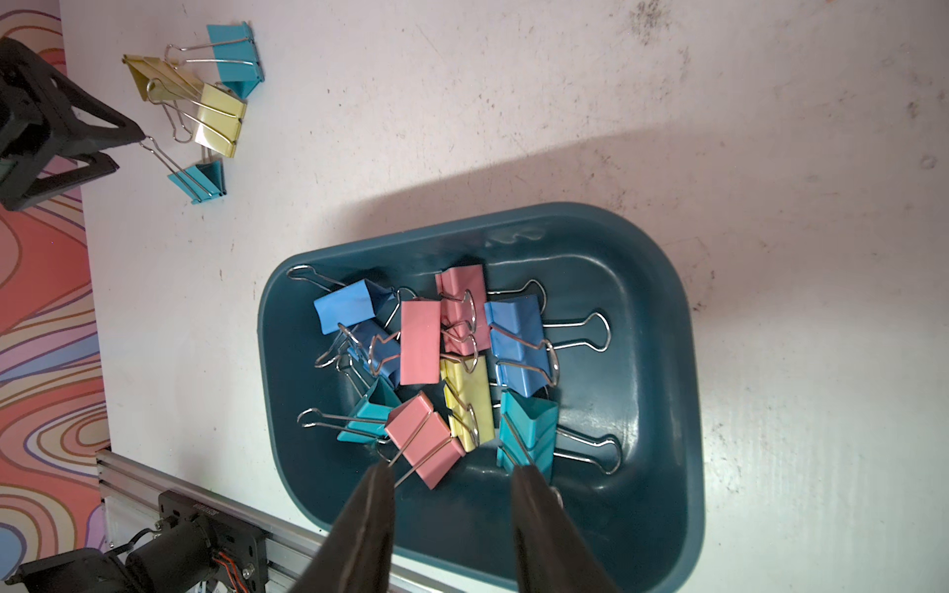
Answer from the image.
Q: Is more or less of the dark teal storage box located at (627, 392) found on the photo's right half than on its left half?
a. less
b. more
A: b.
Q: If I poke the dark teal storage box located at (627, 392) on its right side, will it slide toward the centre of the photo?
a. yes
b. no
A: a.
